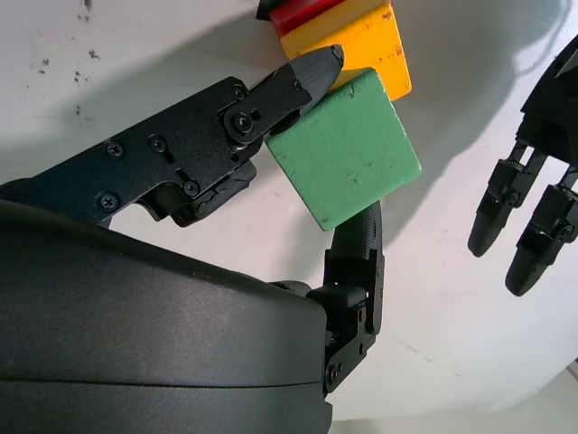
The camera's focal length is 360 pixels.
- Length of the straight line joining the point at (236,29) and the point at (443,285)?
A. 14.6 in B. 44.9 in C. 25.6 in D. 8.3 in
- A. 14.6 in
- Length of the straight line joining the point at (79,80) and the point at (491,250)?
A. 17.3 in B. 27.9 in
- A. 17.3 in
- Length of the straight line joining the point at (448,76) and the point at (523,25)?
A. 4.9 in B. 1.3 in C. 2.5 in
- C. 2.5 in
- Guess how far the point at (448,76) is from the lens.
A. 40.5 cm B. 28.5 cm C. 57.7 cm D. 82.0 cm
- B. 28.5 cm
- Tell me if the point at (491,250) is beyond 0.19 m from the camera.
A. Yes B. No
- A. Yes
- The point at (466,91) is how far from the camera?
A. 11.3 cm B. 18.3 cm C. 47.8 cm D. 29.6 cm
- D. 29.6 cm
